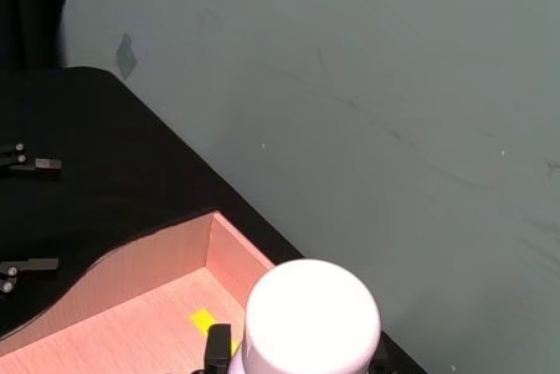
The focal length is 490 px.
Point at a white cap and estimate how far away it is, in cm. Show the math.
Position in the image: (312, 329)
Edges: (246, 317), (370, 358)
Span in the image = √((370 − 246)² + (358 − 317)²) = 131 px
Actual span ≈ 3.1 cm
Distance = focal length × actual span ÷ span in the image = 490 × 3.1 ÷ 131 = 11.6 cm
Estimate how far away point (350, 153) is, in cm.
45.7
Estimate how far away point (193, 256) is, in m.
0.361
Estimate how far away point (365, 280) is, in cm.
48.4
